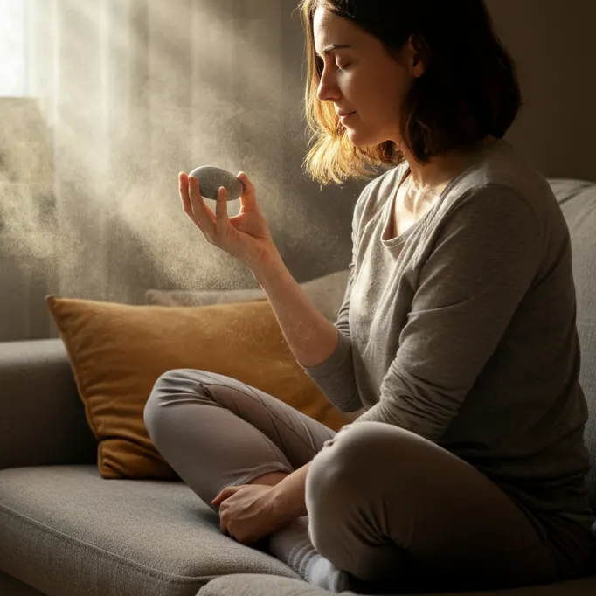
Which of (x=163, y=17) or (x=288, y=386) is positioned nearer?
(x=288, y=386)

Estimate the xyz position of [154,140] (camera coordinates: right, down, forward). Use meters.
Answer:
(-0.30, -0.33, 2.72)

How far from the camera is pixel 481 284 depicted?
148 cm

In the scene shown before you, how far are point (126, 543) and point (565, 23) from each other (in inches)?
91.8

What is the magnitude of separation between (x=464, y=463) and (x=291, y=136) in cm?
158

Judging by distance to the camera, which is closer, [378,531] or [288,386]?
[378,531]

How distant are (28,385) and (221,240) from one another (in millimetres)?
543

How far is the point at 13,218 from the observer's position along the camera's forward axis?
2.61m

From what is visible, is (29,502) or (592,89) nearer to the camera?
(29,502)

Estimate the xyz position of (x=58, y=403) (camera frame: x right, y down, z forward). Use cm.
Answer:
(-40, 18, 217)

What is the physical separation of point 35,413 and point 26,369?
0.25 feet

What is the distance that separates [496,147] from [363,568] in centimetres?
54

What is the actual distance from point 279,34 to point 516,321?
60.8 inches

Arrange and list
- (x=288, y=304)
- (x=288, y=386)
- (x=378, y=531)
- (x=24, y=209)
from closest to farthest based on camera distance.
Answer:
(x=378, y=531) → (x=288, y=304) → (x=288, y=386) → (x=24, y=209)

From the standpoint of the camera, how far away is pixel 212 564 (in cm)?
155

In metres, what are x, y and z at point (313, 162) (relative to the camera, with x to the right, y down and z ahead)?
(0.02, -0.20, 1.94)

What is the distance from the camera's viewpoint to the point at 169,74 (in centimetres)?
273

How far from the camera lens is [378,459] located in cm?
138

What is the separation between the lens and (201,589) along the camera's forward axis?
150cm

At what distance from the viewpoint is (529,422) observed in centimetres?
154

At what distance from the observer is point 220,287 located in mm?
2742

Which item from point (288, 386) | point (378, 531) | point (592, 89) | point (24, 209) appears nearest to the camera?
point (378, 531)

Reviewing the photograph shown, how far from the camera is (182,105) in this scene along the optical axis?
2.75 metres
